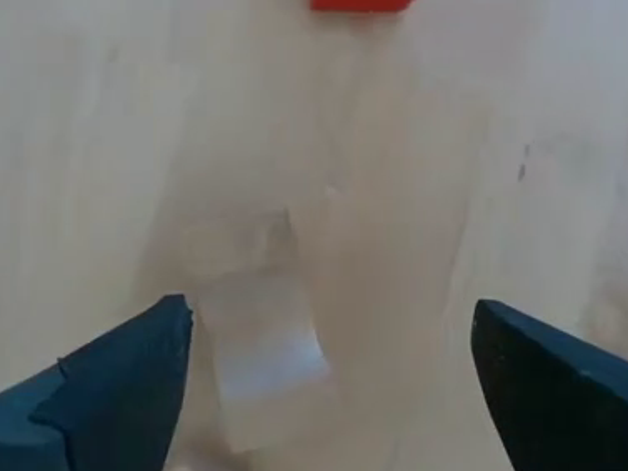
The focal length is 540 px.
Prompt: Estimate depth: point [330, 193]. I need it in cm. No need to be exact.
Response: about 17 centimetres

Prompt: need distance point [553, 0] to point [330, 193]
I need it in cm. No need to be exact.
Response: about 10 centimetres

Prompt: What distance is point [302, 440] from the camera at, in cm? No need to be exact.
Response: about 17 centimetres

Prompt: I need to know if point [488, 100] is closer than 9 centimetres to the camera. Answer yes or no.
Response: no

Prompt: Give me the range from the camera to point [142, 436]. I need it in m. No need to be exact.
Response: about 0.08 metres

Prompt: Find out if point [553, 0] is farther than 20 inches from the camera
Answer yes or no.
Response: no

